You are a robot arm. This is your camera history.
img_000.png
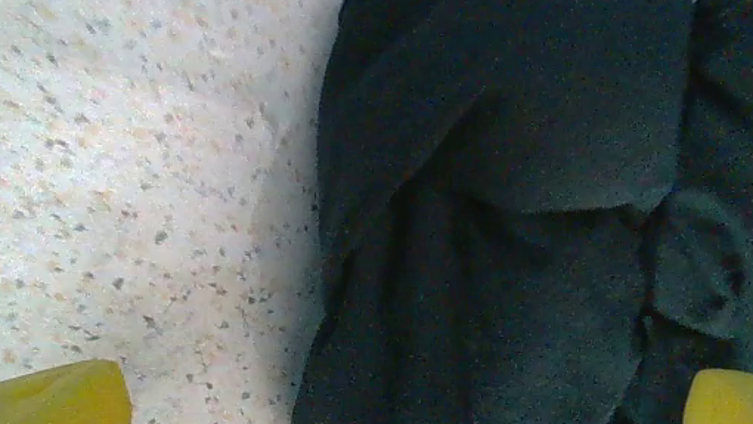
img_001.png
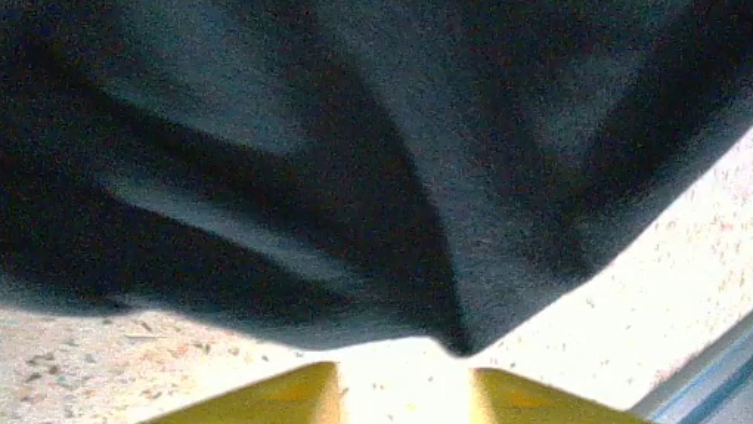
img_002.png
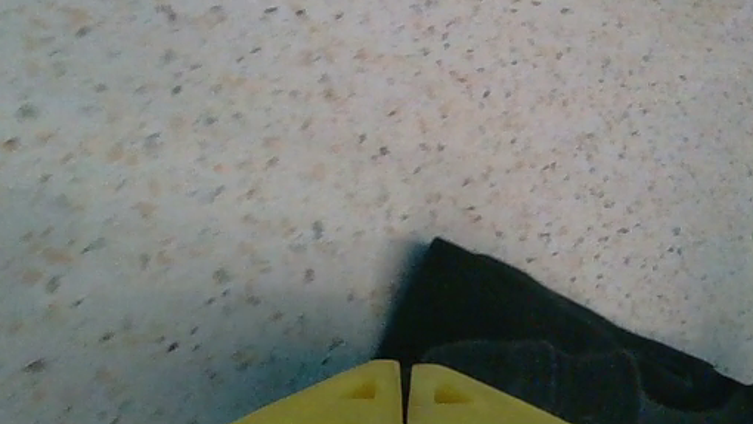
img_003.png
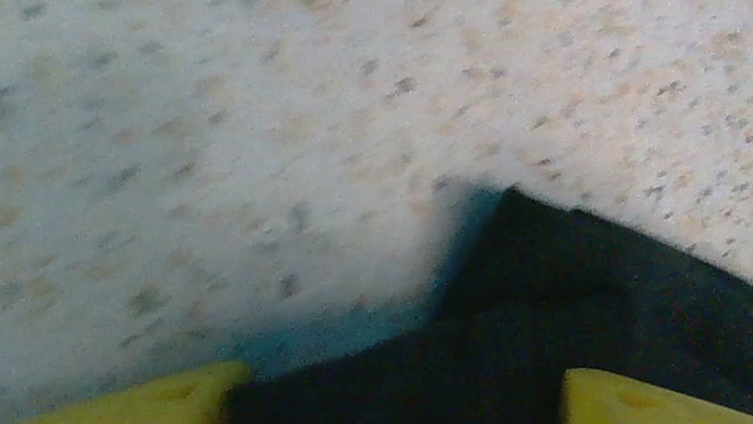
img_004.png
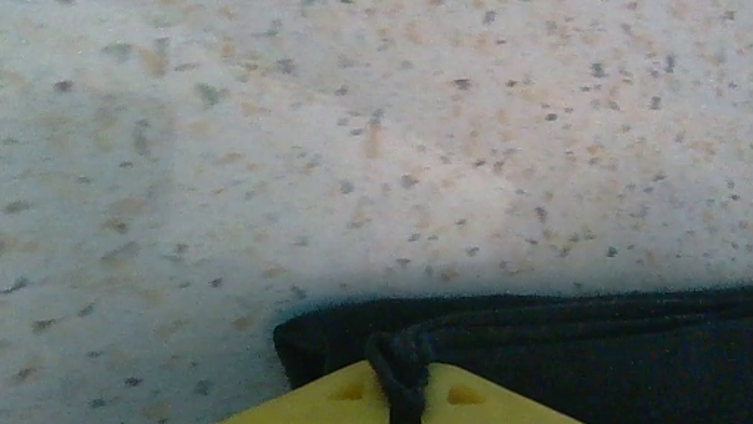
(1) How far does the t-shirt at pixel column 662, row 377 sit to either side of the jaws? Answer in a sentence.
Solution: I'd say 0.068 m to the right.
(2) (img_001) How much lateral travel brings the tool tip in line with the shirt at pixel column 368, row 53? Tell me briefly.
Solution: Looks like 0.011 m to the left.
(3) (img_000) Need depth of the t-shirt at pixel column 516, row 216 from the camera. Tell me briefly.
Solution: 0.184 m, roughly.
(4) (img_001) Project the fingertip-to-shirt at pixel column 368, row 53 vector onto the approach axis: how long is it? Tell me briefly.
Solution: The shirt at pixel column 368, row 53: 0.098 m.
